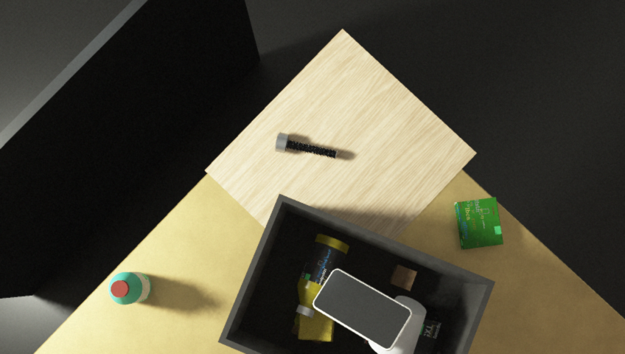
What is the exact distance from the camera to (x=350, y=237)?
158.5cm

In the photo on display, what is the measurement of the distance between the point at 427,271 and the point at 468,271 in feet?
0.723

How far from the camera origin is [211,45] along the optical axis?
2.022 m

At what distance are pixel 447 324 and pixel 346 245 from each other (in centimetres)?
27.4

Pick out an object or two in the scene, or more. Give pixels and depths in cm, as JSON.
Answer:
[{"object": "block", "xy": [402, 277], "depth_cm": 153.9}]

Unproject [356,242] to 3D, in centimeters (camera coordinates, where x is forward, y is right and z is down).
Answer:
(158.4, 8.3, 12.3)

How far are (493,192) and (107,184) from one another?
1115 mm

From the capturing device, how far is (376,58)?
2.532 metres

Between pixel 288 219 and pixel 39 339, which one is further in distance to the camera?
pixel 39 339

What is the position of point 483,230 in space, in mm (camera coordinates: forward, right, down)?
(1560, 318, 100)

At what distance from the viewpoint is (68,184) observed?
6.388 ft

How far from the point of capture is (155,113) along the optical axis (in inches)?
81.44

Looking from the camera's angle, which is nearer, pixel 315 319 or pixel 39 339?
pixel 315 319

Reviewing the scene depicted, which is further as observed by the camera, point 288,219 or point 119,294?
point 288,219

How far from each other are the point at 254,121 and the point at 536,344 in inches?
26.67

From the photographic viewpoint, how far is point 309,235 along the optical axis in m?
1.585

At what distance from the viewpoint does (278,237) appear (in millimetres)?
1585

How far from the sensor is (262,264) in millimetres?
1501
